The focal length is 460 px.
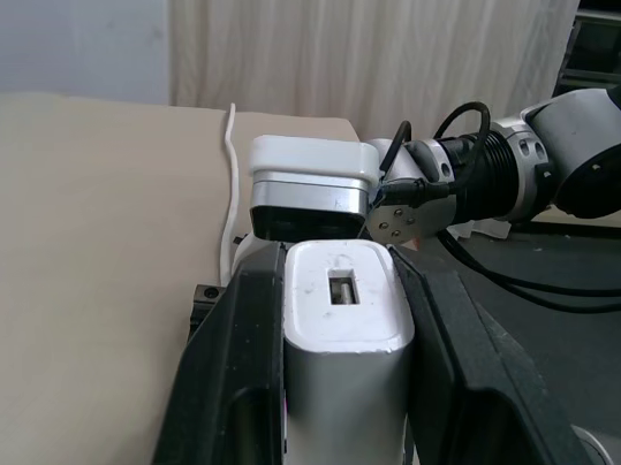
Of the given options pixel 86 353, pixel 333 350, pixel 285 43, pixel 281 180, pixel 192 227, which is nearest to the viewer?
pixel 333 350

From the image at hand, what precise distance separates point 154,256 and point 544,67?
158.3cm

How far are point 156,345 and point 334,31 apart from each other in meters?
1.321

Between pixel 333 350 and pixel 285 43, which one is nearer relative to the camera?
pixel 333 350

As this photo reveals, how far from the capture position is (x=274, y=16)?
1.329m

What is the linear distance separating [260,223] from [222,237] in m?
0.178

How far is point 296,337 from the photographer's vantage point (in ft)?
0.238

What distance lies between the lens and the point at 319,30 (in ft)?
4.463

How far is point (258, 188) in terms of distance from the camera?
0.163m

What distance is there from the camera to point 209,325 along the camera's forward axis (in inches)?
2.74

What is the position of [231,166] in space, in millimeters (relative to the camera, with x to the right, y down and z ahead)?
(-84, -69, 474)

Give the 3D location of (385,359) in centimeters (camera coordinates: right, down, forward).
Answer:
(1.1, 2.0, 7.1)

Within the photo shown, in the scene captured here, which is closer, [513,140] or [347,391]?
[347,391]

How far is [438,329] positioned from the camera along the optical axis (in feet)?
0.223

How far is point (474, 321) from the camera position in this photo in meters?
0.069

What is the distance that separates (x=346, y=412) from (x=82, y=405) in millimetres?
174

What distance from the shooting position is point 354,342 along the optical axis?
0.072 meters

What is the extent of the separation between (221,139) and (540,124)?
1.213 feet

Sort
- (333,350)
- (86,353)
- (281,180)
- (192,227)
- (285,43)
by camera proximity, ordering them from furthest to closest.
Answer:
(285,43)
(192,227)
(86,353)
(281,180)
(333,350)

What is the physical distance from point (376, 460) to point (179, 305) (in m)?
0.209

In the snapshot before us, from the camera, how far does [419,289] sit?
7.7cm

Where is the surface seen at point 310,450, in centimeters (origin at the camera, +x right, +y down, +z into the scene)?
(0.0, 3.8, 7.9)

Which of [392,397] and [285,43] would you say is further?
[285,43]
